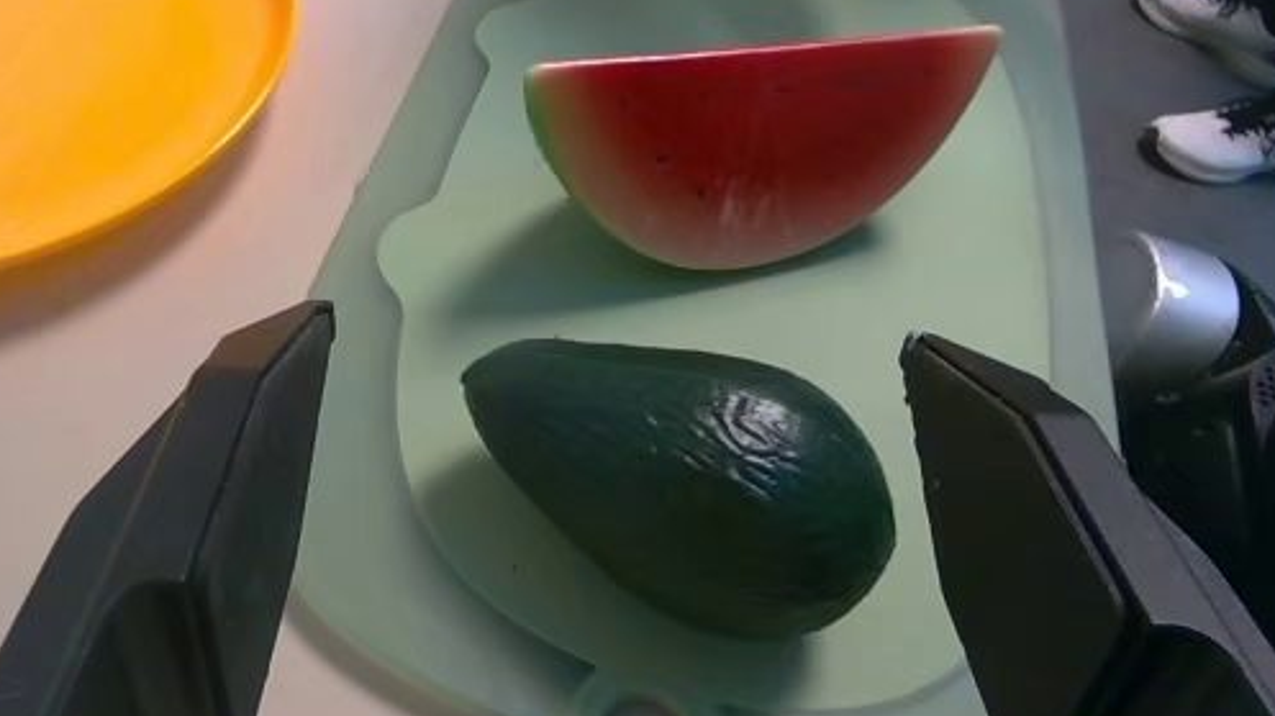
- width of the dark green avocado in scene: 5.2 cm
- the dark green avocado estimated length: 9.3 cm
